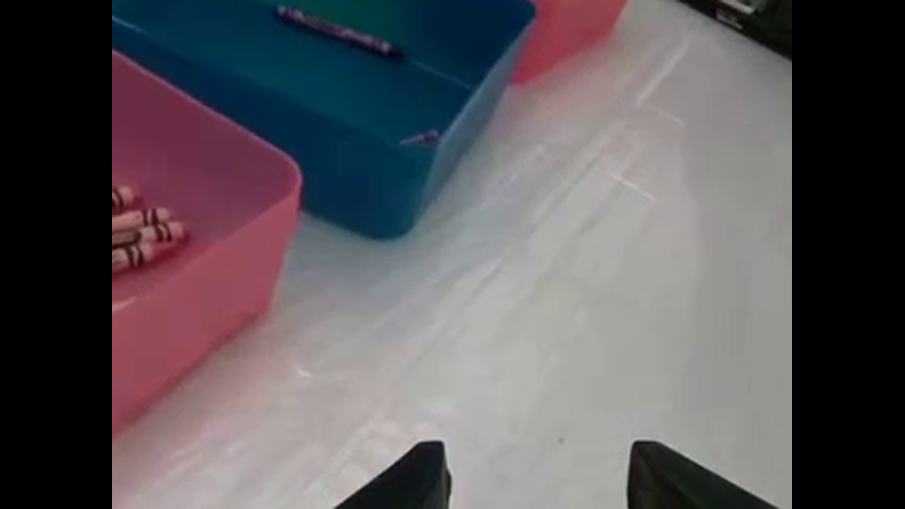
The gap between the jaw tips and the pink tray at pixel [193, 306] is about 17.9 centimetres.
